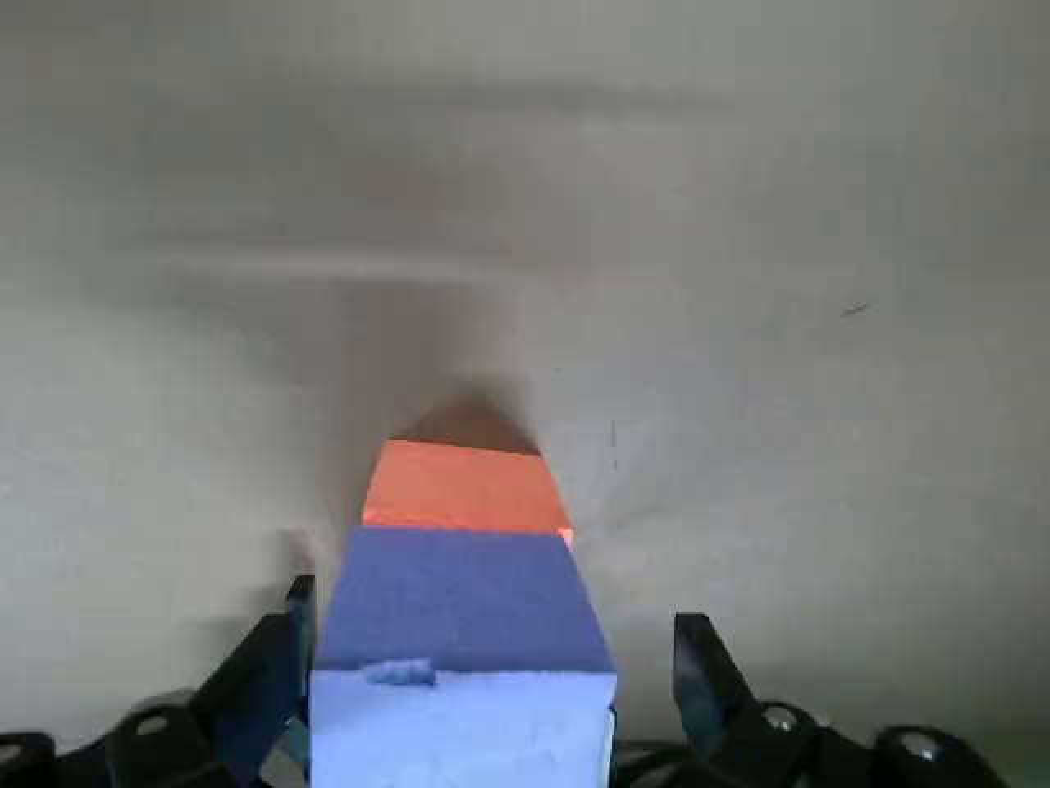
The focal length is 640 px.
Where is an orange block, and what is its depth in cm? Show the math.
Position in the image: (429, 485)
Endpoints: (371, 480), (559, 500)
Span in pixels = √((559 - 371)² + (500 - 480)²) = 189 px
Actual span ≈ 5.8 cm
Distance = focal length × actual span / span in pixels = 640 × 5.8 / 189 = 19.6 cm
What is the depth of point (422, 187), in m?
0.21
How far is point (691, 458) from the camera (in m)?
0.25
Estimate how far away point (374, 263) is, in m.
0.22
